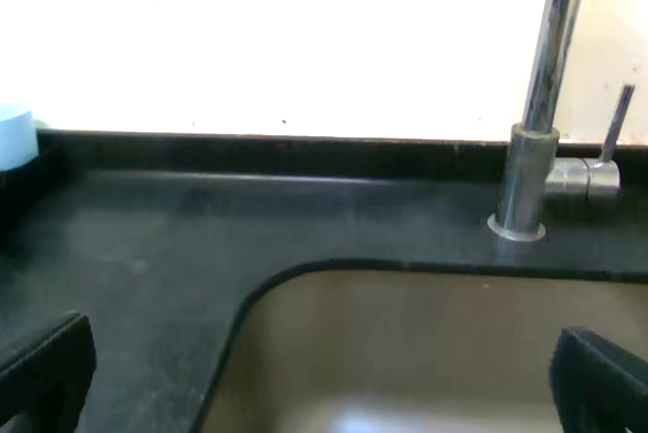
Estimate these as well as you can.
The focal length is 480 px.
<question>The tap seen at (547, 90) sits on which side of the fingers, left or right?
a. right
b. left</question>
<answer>a</answer>
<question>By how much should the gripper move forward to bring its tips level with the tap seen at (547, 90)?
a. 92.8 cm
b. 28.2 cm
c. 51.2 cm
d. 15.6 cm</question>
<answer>b</answer>
